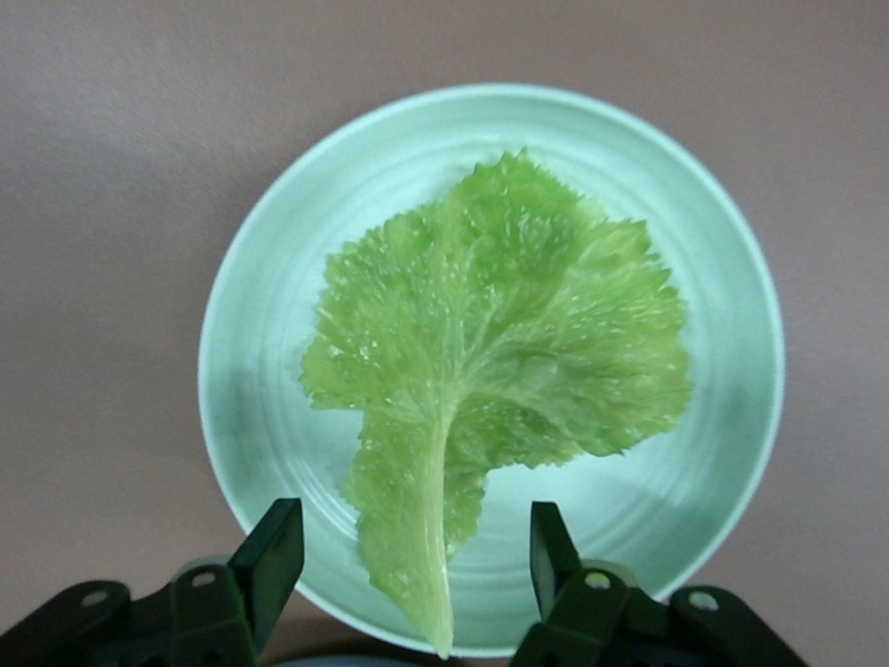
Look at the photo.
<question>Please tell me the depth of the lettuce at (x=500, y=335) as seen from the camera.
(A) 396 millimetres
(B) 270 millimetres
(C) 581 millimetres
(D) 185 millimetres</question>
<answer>D</answer>
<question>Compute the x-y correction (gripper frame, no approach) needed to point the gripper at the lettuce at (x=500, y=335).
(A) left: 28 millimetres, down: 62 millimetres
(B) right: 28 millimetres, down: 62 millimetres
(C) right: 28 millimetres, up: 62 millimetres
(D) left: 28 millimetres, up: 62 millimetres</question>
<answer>C</answer>
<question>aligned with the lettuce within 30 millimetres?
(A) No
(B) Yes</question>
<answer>A</answer>
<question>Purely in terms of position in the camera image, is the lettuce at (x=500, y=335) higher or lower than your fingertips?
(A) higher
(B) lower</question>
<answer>A</answer>
